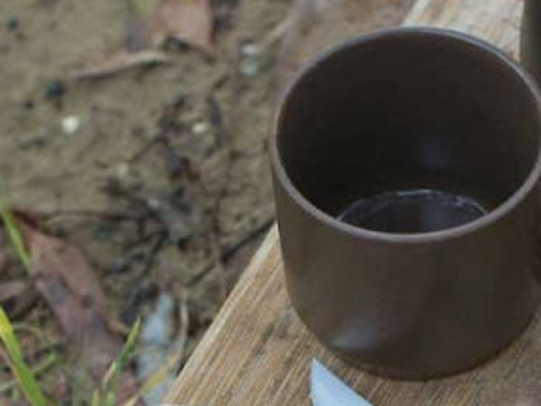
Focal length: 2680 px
**Question:** Estimate the distance from the camera to the brown ceramic mug at 425,200. Use millimetres.
**Answer:** 812

